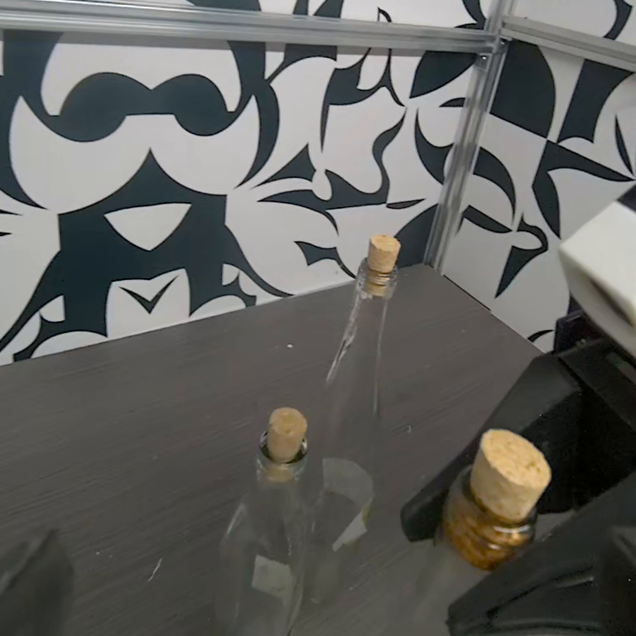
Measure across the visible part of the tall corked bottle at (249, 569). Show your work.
True size ≈ 5.3 cm
Edge pixels: (220, 566), (304, 576)
Size in the image = √((304 − 220)² + (576 − 566)²) = 85 px
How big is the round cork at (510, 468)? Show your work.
True size ≈ 2.4 cm
Edge pixels: (489, 511), (525, 439)
Size in the image = √((525 − 489)² + (511 − 439)²) = 80 px
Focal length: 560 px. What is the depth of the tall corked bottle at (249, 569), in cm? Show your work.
Distance from the camera = focal length × true size / size in the image = 560 × 5.3 / 85 = 34.9 cm
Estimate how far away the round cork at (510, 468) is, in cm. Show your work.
Distance from the camera = focal length × true size / size in the image = 560 × 2.4 / 80 = 16.8 cm
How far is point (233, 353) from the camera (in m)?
0.791
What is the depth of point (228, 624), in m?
0.355
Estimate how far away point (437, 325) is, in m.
0.933
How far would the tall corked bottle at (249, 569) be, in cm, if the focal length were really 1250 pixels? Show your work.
Distance from the camera = focal length × true size / size in the image = 1250 × 5.3 / 85 = 77.9 cm
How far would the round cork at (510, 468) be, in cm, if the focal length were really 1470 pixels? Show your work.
Distance from the camera = focal length × true size / size in the image = 1470 × 2.4 / 80 = 44.1 cm
